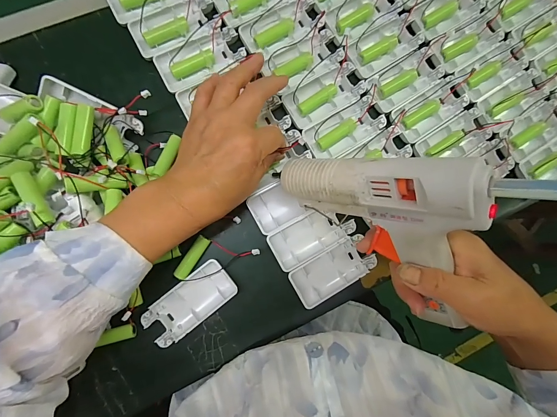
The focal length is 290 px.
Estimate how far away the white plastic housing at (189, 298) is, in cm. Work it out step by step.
Edges: (154, 342), (232, 279)
Physical size ≈ 10.6 cm
Size in pixels = √((232 - 154)² + (342 - 279)²) = 100 px
Depth = focal length · physical size / size in pixels = 290 · 10.6 / 100 = 30.7 cm
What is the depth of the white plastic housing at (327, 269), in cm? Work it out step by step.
Edges: (300, 299), (374, 254)
Physical size ≈ 9.7 cm
Size in pixels = √((374 - 300)² + (299 - 254)²) = 87 px
Depth = focal length · physical size / size in pixels = 290 · 9.7 / 87 = 32.3 cm
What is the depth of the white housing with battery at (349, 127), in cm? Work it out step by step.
Edges: (313, 154), (384, 114)
Physical size ≈ 9.3 cm
Size in pixels = √((384 - 313)² + (154 - 114)²) = 81 px
Depth = focal length · physical size / size in pixels = 290 · 9.3 / 81 = 33.3 cm
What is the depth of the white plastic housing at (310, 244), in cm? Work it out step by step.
Edges: (278, 263), (354, 219)
Physical size ≈ 9.7 cm
Size in pixels = √((354 - 278)² + (263 - 219)²) = 88 px
Depth = focal length · physical size / size in pixels = 290 · 9.7 / 88 = 32.0 cm
